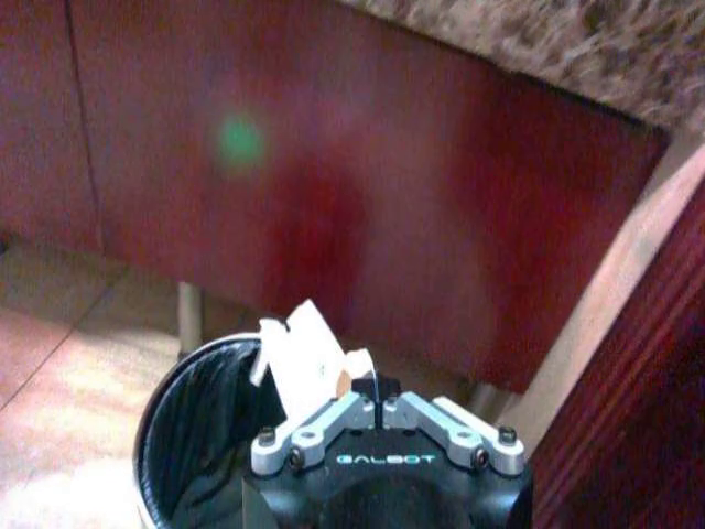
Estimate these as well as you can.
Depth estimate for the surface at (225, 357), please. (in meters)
It's roughly 0.507 m from the lens.
